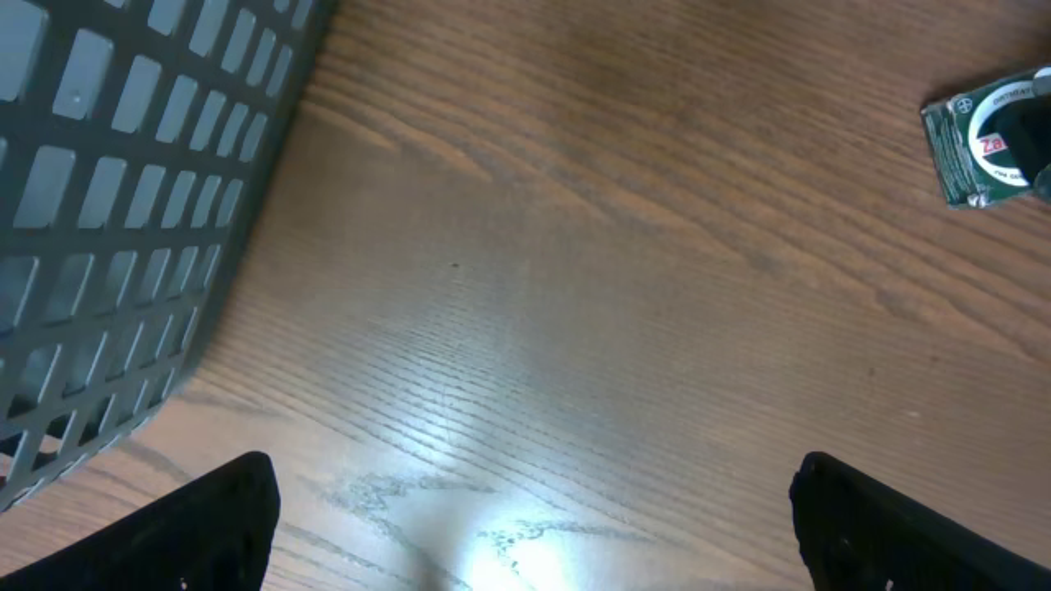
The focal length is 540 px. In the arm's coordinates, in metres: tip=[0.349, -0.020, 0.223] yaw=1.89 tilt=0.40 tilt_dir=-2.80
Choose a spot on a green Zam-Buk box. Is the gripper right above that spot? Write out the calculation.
Green Zam-Buk box: at (979, 174)
Going straight down, the gripper lands at: (531, 329)
Offset right in the image: about 0.243 m
Offset up in the image: about 0.091 m
Image right, in the arm's axes = (cos(yaw), sin(yaw)) = (cos(1.89), sin(1.89)) = (-0.314, 0.949)
Image up, in the arm's axes = (-sin(yaw), cos(yaw)) = (-0.949, -0.314)
Move = offset right * image right + offset up * image up = 0.243 * (-0.314, 0.949) + 0.091 * (-0.949, -0.314) = (-0.163, 0.202) m
New position = tip + move = (0.349, -0.020) + (-0.163, 0.202) = (0.186, 0.182) m
Distance to move = sqrt((-0.163)^2 + 0.202^2) = 0.260 m
Lined up (within 0.02 m)? 0.260 >= 0.02, so no
